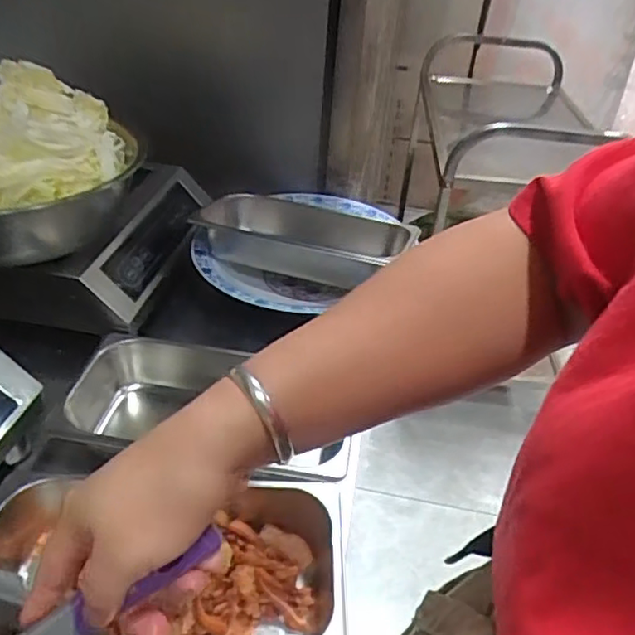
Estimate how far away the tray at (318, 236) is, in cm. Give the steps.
Edge pixels: (192, 217), (393, 259)
Actual span ≈ 31.1 cm
Apparent span = sqrt((393 - 192)^2 + (259 - 217)^2) = 205 px
Focal length ≈ 600 px
Depth = focal length * actual span / apparent span = 600 * 31.1 / 205 = 91.0 cm
